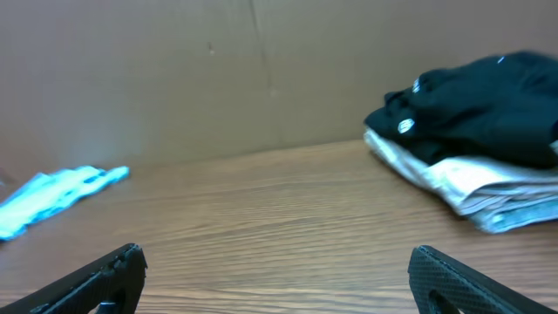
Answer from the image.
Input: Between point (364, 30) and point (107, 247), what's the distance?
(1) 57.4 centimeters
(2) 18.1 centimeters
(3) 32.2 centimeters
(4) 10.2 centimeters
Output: (1)
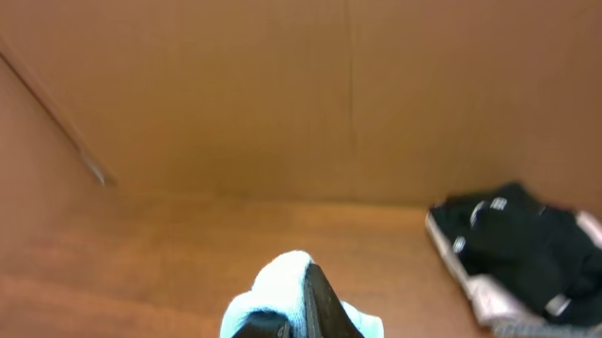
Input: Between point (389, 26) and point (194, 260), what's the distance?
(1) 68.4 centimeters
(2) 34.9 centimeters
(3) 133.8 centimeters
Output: (1)
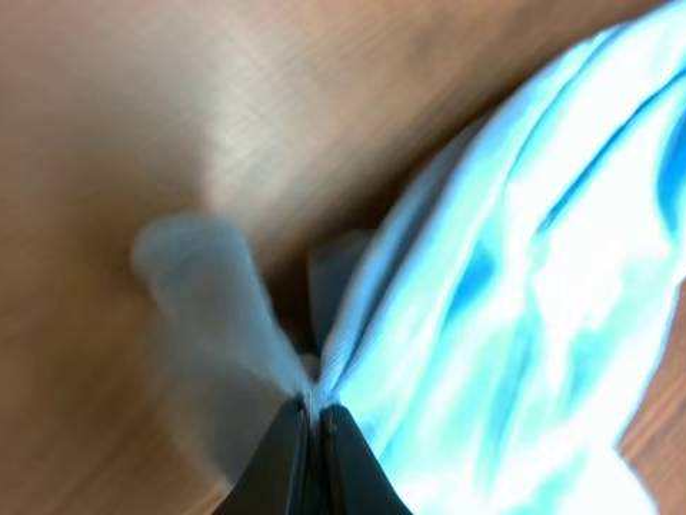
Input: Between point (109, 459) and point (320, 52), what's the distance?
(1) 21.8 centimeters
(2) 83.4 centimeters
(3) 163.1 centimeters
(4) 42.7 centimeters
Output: (1)
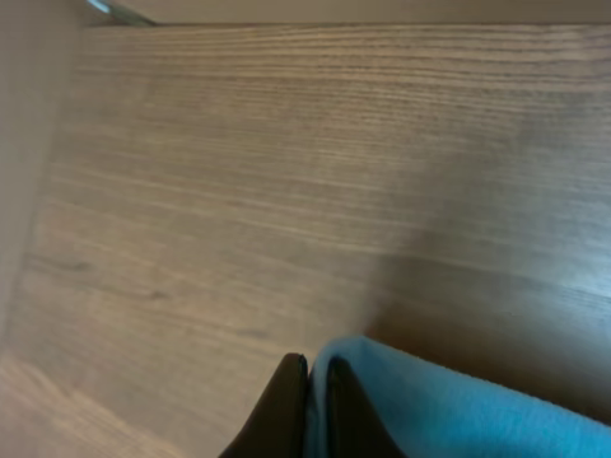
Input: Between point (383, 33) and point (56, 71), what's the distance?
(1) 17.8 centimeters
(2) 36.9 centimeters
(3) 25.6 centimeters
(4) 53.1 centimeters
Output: (2)
